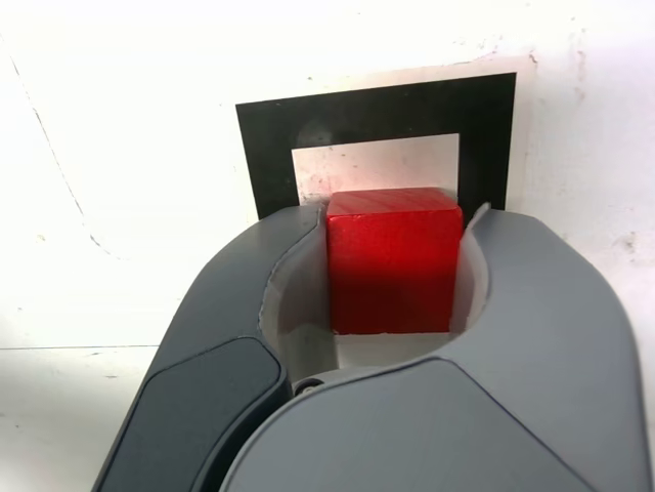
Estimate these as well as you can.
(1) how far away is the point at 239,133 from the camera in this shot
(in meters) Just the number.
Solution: 0.149
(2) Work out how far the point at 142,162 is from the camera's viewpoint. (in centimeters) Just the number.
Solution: 15.8
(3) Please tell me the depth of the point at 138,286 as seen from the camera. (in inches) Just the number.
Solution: 7.3
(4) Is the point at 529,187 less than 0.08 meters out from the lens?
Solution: No.
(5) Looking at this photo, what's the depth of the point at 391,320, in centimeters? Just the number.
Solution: 12.2
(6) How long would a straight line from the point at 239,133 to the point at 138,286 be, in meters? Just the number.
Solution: 0.090
